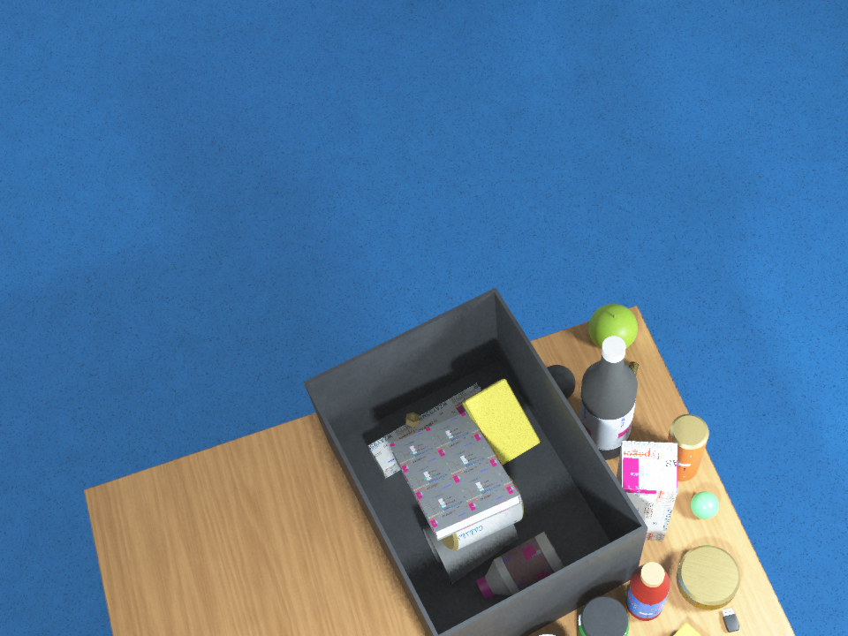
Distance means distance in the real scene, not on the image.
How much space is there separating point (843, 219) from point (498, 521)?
1.717 metres

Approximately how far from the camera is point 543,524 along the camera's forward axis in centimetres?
175.4

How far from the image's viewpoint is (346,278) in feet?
9.874

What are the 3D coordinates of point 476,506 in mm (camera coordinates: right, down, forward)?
(68, 245, 1569)

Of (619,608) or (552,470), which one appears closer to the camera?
(619,608)

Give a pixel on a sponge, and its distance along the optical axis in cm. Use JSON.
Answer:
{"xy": [501, 420], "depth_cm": 168.0}

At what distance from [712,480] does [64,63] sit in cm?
240.2

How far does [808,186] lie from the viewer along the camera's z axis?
3.019 metres

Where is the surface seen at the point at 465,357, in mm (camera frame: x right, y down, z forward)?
(63, 59, 1822)

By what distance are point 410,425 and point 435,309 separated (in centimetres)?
116.5

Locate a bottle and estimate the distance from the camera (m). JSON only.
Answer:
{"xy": [520, 567], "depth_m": 1.666}

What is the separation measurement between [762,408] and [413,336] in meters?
1.334

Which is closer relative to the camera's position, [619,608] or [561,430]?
[619,608]

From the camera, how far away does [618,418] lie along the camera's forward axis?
1.663 meters

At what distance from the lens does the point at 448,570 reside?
1.660 metres

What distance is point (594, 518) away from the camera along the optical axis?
5.746 ft

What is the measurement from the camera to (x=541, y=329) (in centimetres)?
289.5

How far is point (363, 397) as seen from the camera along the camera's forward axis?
176.8cm

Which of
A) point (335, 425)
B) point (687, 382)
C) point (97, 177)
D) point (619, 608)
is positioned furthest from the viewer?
point (97, 177)
